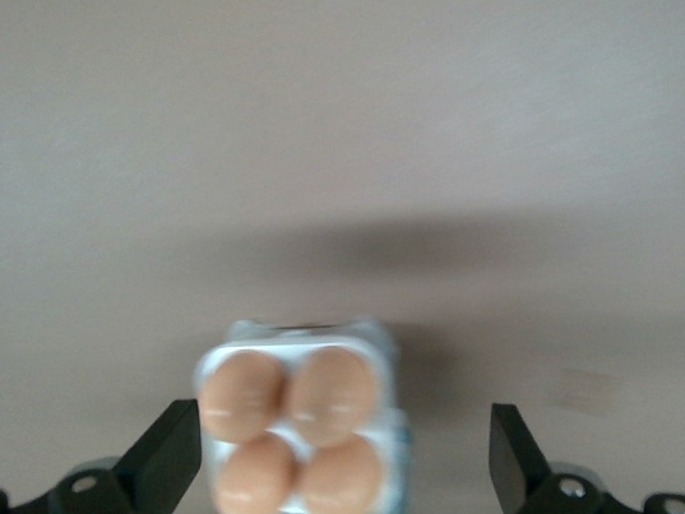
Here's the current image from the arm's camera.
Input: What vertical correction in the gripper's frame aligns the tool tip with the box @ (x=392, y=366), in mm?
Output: It's 26 mm down.
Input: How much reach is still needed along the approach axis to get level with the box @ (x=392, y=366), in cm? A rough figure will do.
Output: 11 cm ahead.
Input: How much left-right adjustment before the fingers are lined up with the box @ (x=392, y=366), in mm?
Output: 18 mm right, more or less.
